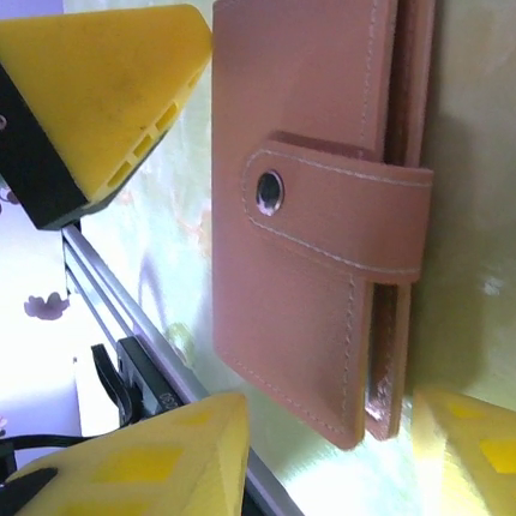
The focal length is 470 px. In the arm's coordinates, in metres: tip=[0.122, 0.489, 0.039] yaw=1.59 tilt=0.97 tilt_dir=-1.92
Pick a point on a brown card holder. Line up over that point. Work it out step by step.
Brown card holder: at (323, 191)
Going straight down, the gripper lands at: (366, 396)
Offset right in the picture ≈ -0.008 m
Offset up in the picture ≈ 0.043 m
Picture right, in the arm's axes = (cos(yaw), sin(yaw)) = (cos(1.59), sin(1.59)) = (-0.019, 1.000)
Picture up, in the arm's axes = (-sin(yaw), cos(yaw)) = (-1.000, -0.019)
Move = offset right × picture right + offset up × picture up = -0.008 × (-0.019, 1.000) + 0.043 × (-1.000, -0.019) = (-0.043, -0.009) m
Goal = tip + move = (0.122, 0.489) + (-0.043, -0.009) = (0.079, 0.480) m
Length of the move = √((-0.043)² + (-0.009)²) = 0.044 m
Already lined up (within 0.02 m)? 0.044 ≥ 0.02, so no
